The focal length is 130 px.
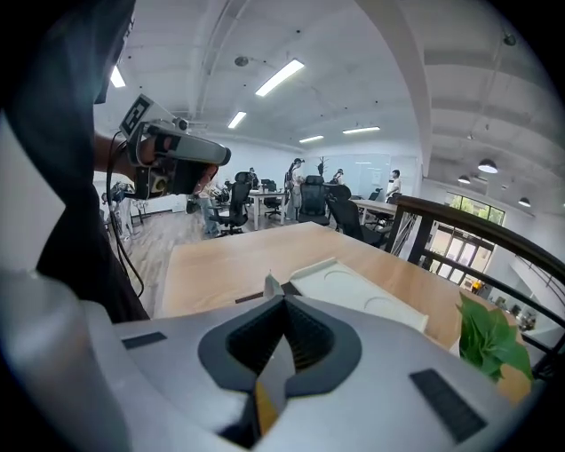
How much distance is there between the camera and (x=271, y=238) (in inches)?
25.46

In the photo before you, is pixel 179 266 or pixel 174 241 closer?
pixel 179 266

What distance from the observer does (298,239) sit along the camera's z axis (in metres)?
0.648

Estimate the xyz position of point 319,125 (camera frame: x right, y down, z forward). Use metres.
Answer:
(1.665, -4.558, 5.166)

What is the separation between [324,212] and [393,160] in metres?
3.931

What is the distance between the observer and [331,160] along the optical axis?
17.472 ft

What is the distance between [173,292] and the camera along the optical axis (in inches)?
10.88

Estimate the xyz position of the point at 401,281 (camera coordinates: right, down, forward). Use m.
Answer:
(0.407, 0.185, 0.346)

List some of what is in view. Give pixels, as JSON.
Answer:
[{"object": "plant", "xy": [490, 340]}]

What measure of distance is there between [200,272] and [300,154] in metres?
6.969

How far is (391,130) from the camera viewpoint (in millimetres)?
3394

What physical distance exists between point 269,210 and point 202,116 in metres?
4.383

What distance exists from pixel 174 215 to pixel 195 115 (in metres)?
3.583

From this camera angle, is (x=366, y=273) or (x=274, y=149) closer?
(x=366, y=273)

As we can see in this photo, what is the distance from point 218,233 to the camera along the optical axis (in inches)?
101.01

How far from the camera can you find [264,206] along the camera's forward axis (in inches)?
185.26

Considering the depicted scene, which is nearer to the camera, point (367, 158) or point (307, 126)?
point (367, 158)

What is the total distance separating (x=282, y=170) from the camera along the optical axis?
5991mm
